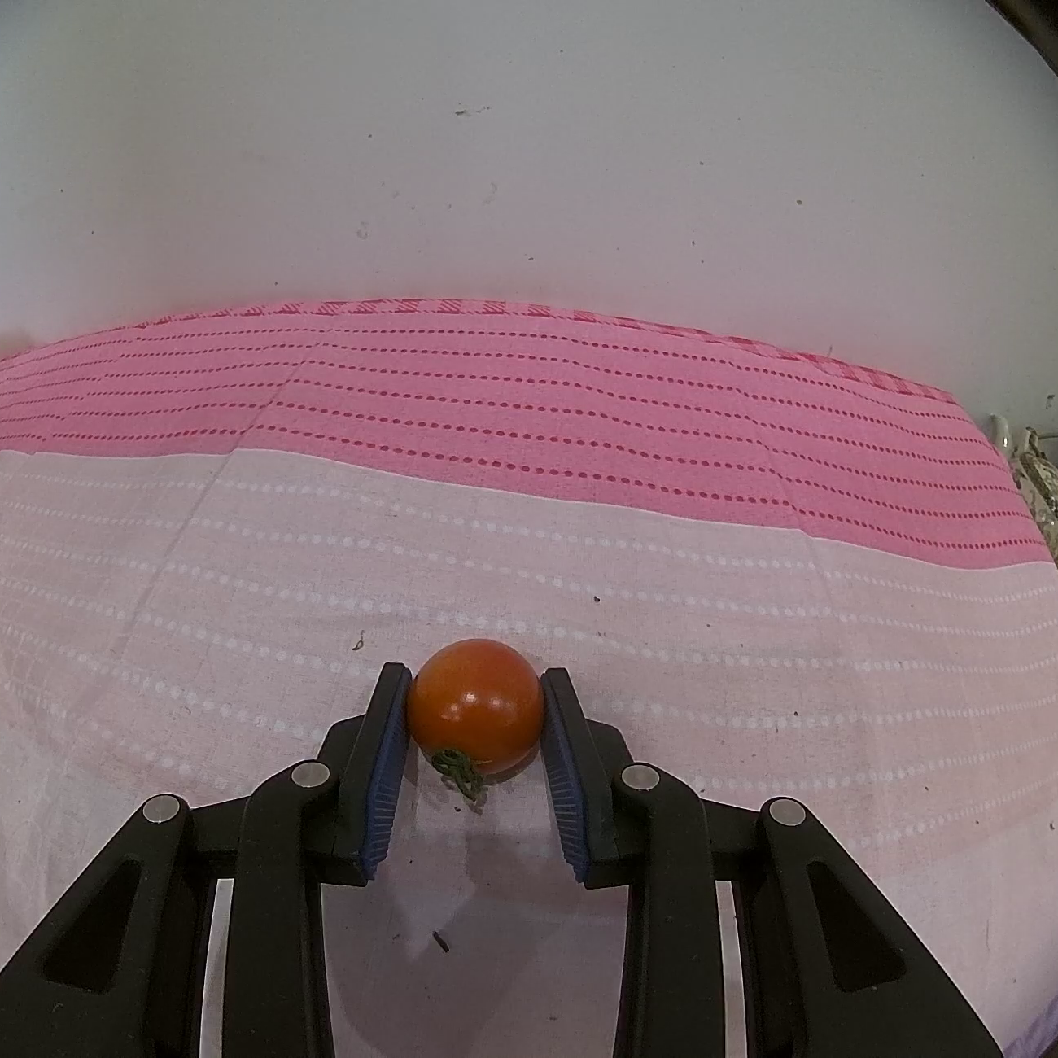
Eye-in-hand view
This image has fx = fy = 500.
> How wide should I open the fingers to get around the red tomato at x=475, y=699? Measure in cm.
Best guess: 3.1 cm.
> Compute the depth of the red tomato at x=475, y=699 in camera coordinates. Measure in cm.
It's 10.1 cm away.
